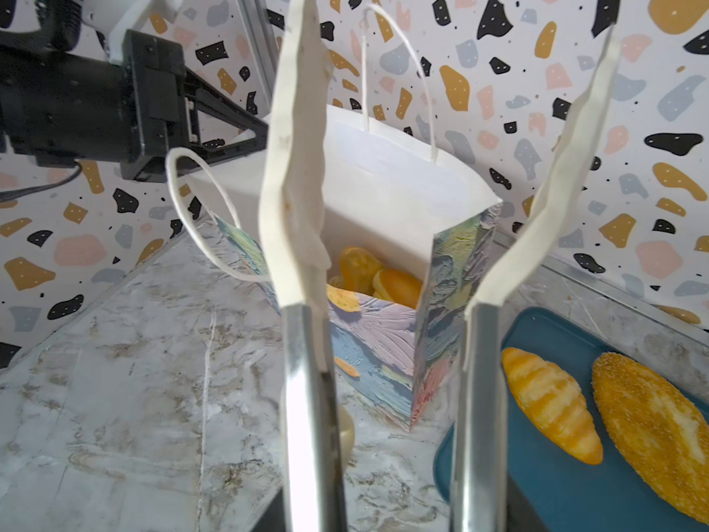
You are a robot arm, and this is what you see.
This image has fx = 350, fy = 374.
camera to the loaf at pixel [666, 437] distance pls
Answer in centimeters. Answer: 30.0 centimeters
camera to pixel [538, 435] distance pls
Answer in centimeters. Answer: 36.9 centimeters
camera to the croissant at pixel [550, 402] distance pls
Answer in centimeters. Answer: 34.7 centimeters
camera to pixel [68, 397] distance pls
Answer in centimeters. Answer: 48.4 centimeters
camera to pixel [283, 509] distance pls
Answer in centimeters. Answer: 7.1 centimeters
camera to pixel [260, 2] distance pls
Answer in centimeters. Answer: 59.8 centimeters
